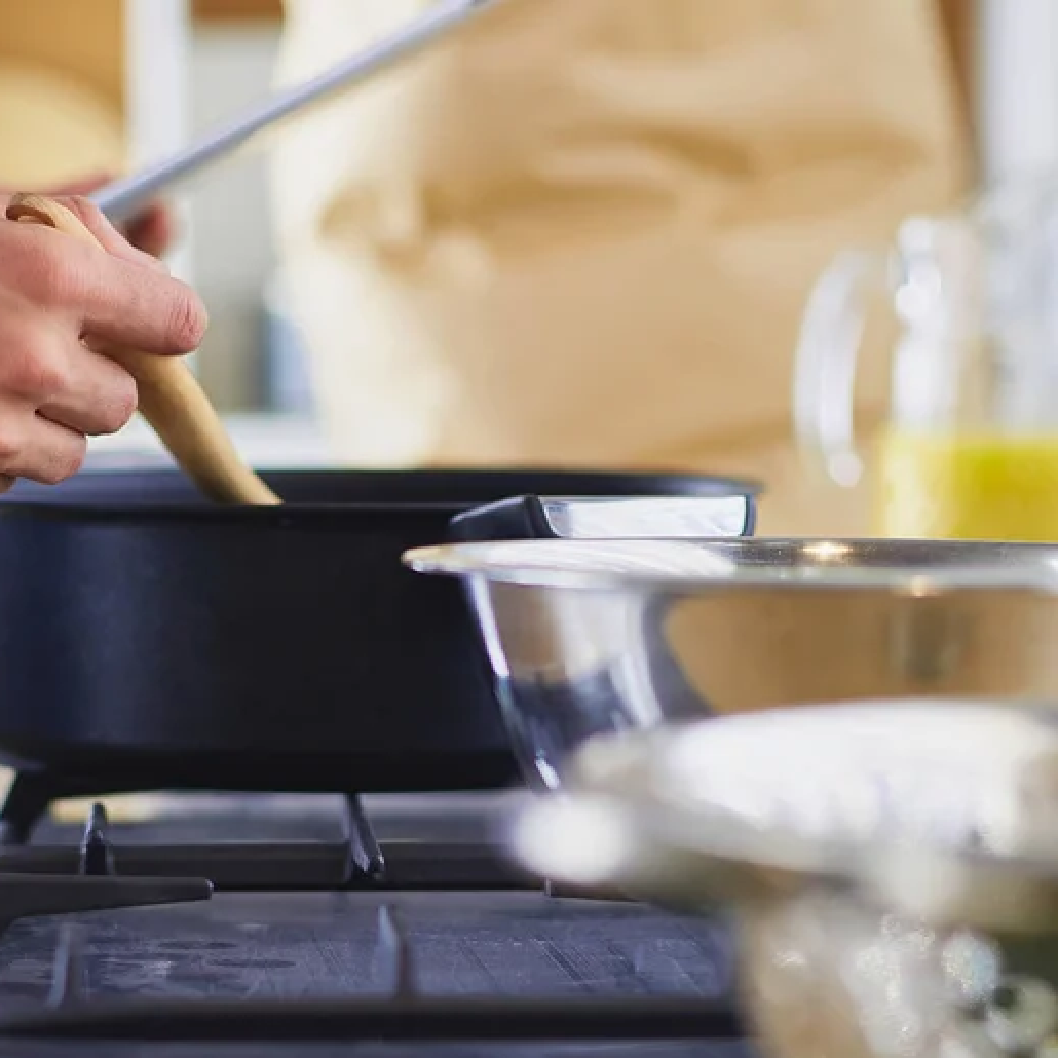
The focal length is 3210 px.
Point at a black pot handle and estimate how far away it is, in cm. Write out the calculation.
Location: (609, 518)
Edge pixels: (452, 522), (752, 514)
Size in pixels = √((752 - 452)² + (522 - 514)²) = 300 px
Actual size ≈ 9.1 cm
Depth = focal length · actual size / size in pixels = 3210 · 9.1 / 300 = 97.4 cm
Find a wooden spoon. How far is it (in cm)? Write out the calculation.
Location: (167, 393)
Edge pixels: (27, 196), (245, 504)
Size in pixels = √((245 - 27)² + (504 - 196)²) = 377 px
Actual size ≈ 12.4 cm
Depth = focal length · actual size / size in pixels = 3210 · 12.4 / 377 = 105.6 cm
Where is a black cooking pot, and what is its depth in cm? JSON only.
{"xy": [255, 623], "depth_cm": 101.7}
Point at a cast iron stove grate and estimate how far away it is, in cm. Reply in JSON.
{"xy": [263, 876], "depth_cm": 98.6}
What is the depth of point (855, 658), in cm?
77.8
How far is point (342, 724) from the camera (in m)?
1.02
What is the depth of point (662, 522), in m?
0.98
